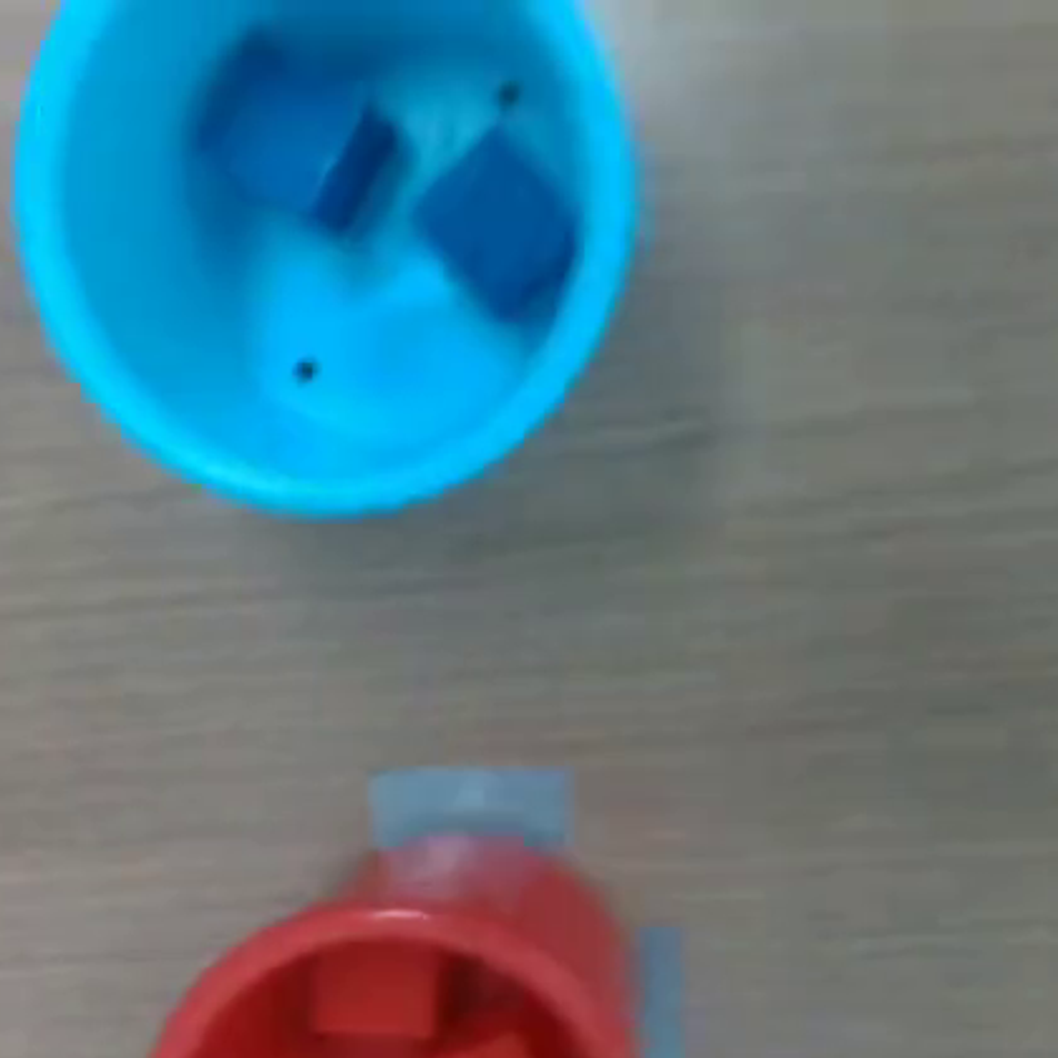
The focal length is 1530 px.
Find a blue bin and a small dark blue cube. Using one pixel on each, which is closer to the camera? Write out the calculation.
Blue bin: pixel (316, 371), depth ≈ 32.1 cm
Small dark blue cube: pixel (494, 220), depth ≈ 28.8 cm
Depths: 28.8 < 32.1
Closer to the camera: small dark blue cube
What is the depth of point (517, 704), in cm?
33.7
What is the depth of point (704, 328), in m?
0.319
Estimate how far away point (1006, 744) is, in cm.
33.0
